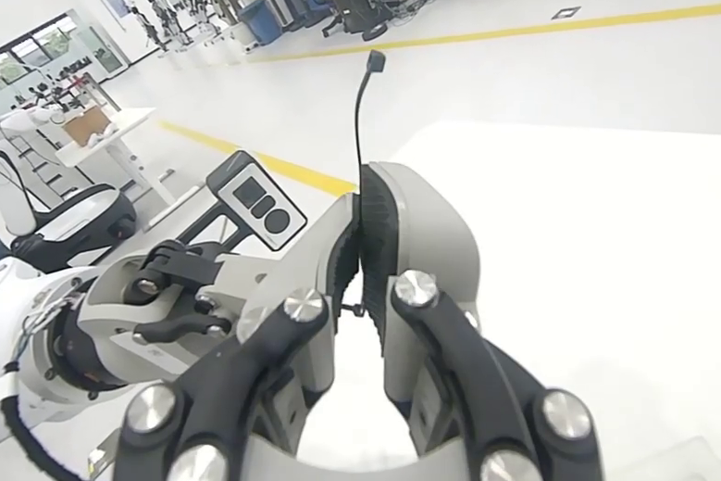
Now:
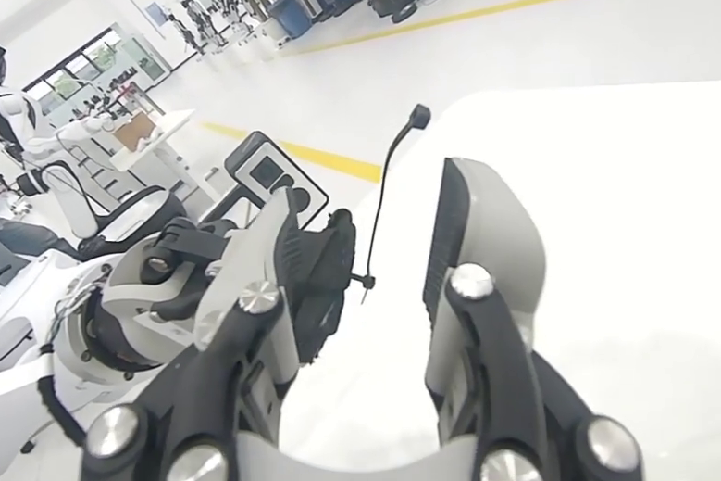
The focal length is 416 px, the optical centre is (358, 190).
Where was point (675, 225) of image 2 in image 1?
[619, 264]
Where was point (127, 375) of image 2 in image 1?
[91, 395]
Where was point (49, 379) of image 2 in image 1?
[13, 399]
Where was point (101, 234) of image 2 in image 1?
[39, 233]
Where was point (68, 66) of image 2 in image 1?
[14, 49]
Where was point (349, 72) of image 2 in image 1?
[316, 84]
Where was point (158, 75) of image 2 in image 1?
[115, 68]
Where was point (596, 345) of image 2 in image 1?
[548, 372]
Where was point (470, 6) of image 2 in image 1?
[438, 32]
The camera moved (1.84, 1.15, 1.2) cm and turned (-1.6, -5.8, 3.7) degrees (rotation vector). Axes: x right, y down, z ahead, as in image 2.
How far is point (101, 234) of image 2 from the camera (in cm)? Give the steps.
Same point in image 1: (39, 233)
Lens distortion: small
Without the rotation = (39, 233) rotated by (1.6, 5.8, -3.7) degrees = (105, 237)
Shift in x = 105 - 101 = 4 px, too small to triangulate
Depth by eye ≈ 269.6 cm
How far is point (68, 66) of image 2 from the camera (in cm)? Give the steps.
Same point in image 1: (14, 49)
Lens distortion: small
Without the rotation = (14, 49) rotated by (1.6, 5.8, -3.7) degrees = (69, 67)
Shift in x = 69 - 68 = 1 px, too small to triangulate
Depth by eye ≈ 566.0 cm
